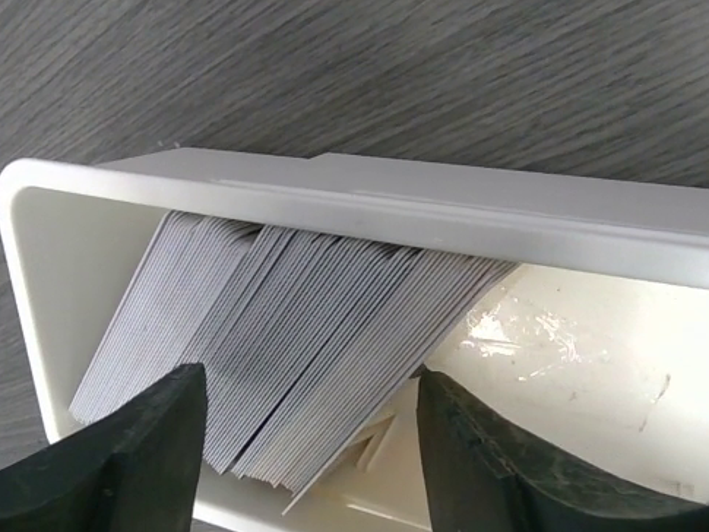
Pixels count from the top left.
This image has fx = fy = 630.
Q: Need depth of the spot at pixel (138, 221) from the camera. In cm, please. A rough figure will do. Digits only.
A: 18
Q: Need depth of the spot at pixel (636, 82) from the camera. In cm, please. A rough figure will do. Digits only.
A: 15
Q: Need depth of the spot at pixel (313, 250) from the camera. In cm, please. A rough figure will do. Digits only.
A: 14
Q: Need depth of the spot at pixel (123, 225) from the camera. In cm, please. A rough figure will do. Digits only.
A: 18
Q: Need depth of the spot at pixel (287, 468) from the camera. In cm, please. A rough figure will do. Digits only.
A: 16
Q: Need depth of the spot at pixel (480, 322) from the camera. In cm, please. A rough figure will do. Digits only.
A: 19
